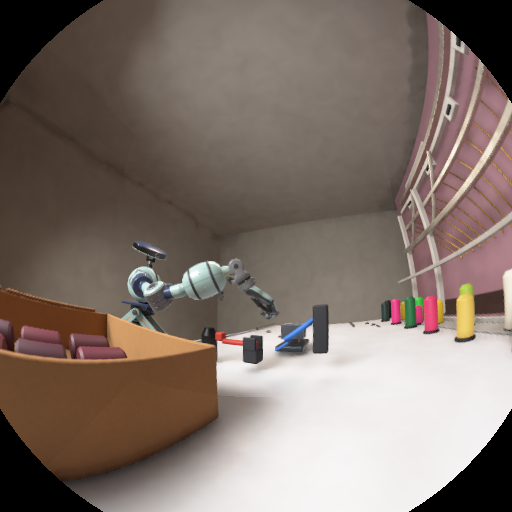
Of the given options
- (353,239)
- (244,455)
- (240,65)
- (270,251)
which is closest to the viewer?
(244,455)

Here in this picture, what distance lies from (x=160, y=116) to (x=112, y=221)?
5.700 feet

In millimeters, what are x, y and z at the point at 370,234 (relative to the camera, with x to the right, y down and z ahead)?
(2567, -482, 3445)

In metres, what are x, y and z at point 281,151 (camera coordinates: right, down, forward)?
(0.352, -1.444, 2.177)

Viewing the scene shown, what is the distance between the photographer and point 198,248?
4151 millimetres

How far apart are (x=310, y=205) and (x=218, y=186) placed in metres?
1.869

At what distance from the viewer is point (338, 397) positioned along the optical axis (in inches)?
11.79

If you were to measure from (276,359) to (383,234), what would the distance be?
3921mm

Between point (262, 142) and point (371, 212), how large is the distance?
3051 millimetres

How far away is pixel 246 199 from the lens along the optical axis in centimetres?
334.6

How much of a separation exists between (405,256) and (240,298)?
4033 millimetres

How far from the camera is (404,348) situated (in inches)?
20.42

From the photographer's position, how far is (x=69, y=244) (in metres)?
1.478

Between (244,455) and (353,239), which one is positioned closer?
(244,455)

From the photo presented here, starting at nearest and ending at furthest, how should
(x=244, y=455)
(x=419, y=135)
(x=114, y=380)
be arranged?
(x=114, y=380)
(x=244, y=455)
(x=419, y=135)

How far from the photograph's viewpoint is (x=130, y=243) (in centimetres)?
248.5

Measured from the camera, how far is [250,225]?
4.427 m

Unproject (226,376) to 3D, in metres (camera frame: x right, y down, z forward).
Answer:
(-0.095, 0.389, 0.484)

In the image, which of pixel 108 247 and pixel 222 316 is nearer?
pixel 108 247

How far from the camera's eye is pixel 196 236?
4124 millimetres

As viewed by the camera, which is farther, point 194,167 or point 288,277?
point 288,277

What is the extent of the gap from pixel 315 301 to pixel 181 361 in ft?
12.300

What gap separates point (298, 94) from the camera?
1.316m
